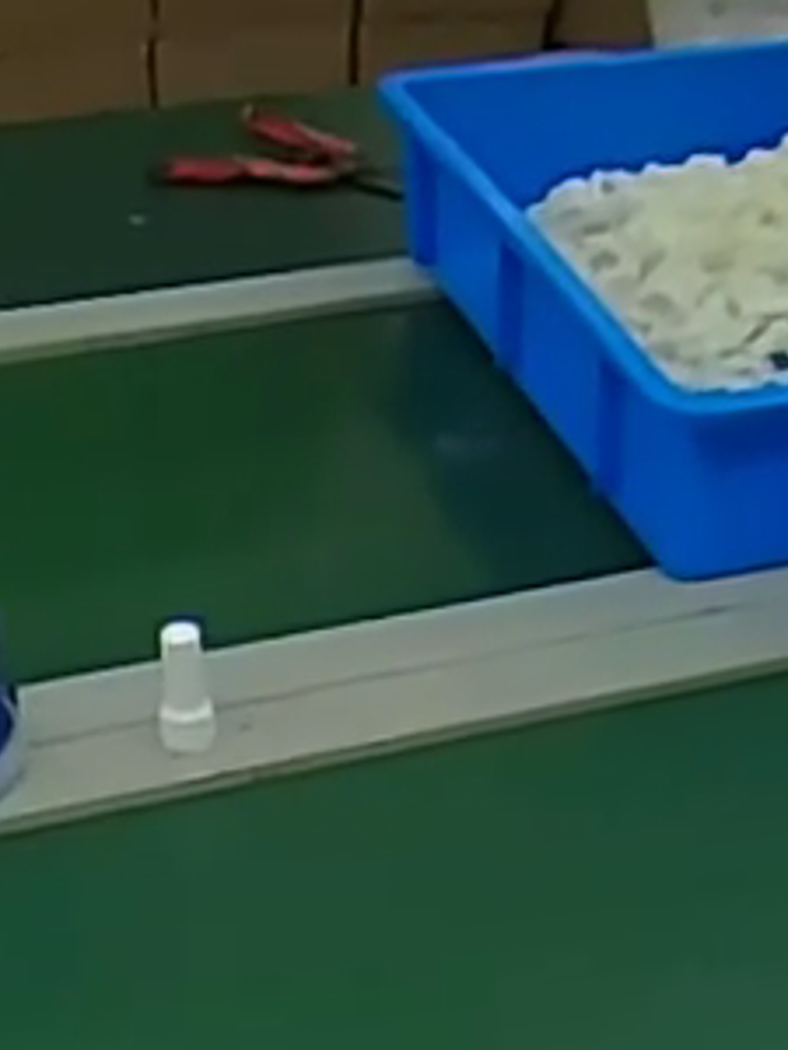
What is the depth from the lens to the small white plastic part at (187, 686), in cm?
74.9
